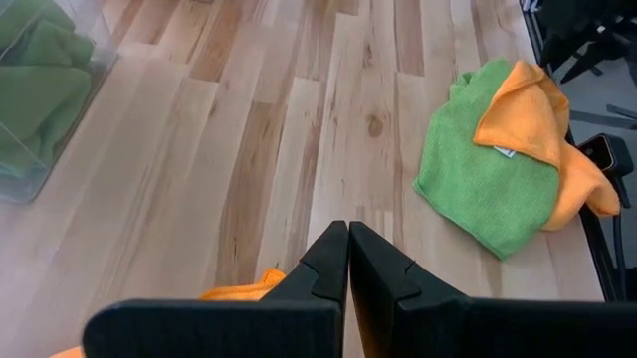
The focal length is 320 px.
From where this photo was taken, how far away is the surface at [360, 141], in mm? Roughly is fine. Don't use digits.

Three hundred eighty-five millimetres

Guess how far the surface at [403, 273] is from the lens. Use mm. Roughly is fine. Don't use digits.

Sixty-eight millimetres

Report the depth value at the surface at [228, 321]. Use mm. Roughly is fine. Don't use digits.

Thirty-four millimetres

